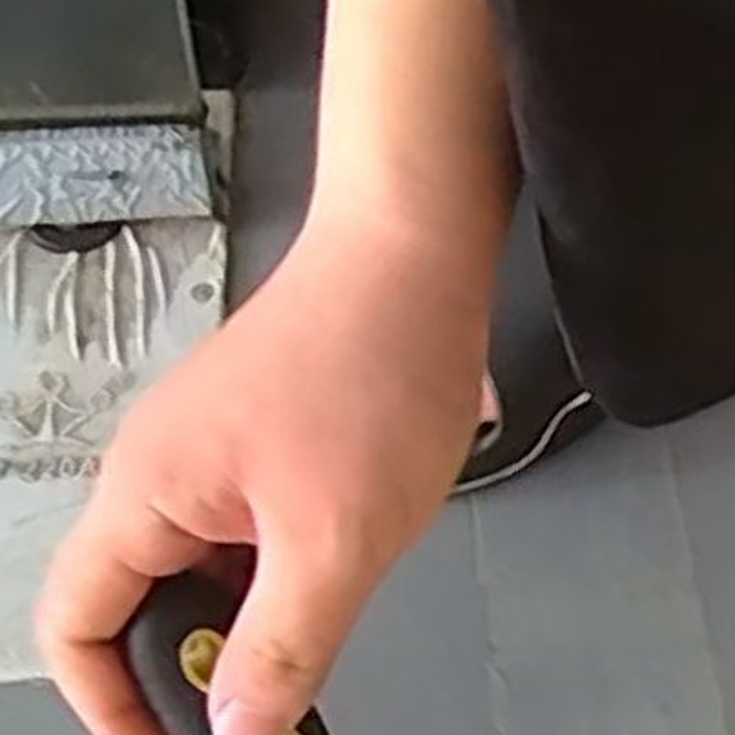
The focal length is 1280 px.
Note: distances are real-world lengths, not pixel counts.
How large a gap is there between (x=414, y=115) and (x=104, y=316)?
245 millimetres

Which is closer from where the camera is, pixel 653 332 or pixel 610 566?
pixel 653 332

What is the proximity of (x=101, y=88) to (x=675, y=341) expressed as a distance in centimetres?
31.2

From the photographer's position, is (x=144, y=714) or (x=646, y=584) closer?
(x=144, y=714)

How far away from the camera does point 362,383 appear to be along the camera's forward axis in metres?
0.280

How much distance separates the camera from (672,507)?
18.56 inches

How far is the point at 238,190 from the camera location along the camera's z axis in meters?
0.546

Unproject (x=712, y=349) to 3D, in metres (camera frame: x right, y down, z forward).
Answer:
(0.105, -0.006, 0.387)

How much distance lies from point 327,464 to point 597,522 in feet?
0.728

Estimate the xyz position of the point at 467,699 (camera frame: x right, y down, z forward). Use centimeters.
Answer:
(3.4, 11.2, 44.3)

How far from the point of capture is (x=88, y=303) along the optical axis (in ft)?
1.682

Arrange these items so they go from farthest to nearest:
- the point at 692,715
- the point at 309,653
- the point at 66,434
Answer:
the point at 66,434 → the point at 692,715 → the point at 309,653

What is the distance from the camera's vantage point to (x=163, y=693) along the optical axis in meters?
0.311

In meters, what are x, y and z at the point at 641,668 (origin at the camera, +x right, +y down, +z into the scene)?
(0.093, 0.102, 0.440)

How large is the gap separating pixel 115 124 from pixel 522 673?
0.827 ft

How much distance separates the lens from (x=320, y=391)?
0.919 feet

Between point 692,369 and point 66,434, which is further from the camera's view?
point 66,434

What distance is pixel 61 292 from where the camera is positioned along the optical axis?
1.697 feet

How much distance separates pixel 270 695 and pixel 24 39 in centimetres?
34.8

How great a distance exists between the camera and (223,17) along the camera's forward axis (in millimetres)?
547

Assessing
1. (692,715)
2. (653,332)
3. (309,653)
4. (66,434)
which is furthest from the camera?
(66,434)

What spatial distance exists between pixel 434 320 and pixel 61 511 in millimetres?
230

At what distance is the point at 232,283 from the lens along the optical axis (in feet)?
1.730
